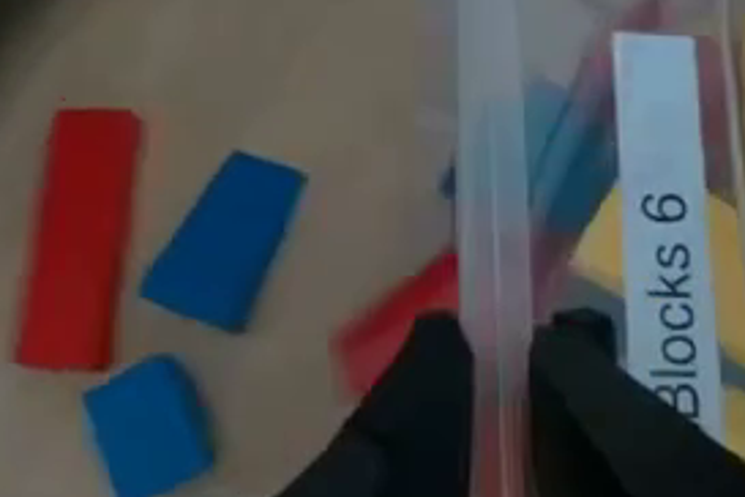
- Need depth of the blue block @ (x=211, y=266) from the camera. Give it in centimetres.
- 28.9 centimetres
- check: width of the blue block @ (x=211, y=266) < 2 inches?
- Yep
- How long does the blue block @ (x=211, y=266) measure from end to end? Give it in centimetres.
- 5.7 centimetres
